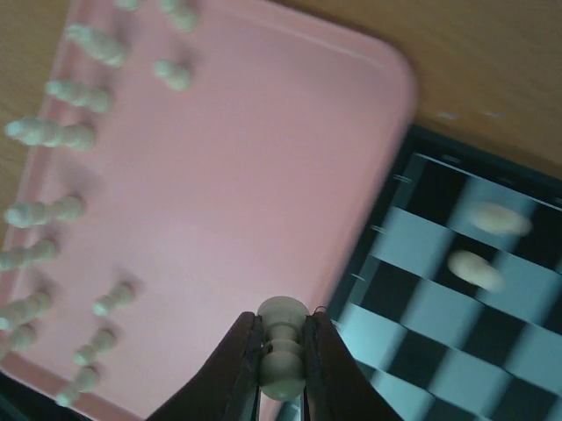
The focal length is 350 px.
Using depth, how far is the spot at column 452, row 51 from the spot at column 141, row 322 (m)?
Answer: 0.270
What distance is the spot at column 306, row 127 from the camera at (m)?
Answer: 0.215
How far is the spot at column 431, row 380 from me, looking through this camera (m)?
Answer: 0.203
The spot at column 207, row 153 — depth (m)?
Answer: 0.226
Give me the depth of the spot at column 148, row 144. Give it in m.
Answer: 0.232
